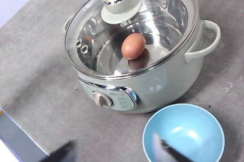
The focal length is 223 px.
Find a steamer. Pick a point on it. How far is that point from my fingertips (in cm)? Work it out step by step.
Where the fingertips would meet: pixel (117, 144), depth ≈ 13.4 cm
Steamer: pixel (163, 82), depth ≈ 34.5 cm
Forward = object depth - fingertip depth = 34.5 - 13.4 = 21.1 cm
Right of the fingertips ≈ 7.1 cm
Down from the fingertips ≈ -5.6 cm
Distance = sqrt(forward^2 + right^2 + down^2) = sqrt(21.1^2 + 7.1^2 + (-5.6)^2) = 23.0 cm
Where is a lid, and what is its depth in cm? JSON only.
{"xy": [163, 13], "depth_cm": 42.2}
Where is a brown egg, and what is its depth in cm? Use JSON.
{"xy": [133, 45], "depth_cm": 42.6}
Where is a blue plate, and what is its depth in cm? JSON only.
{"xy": [184, 136], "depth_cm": 38.7}
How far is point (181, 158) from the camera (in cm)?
10.6
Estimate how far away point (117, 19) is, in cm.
35.2
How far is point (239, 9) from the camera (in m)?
0.489
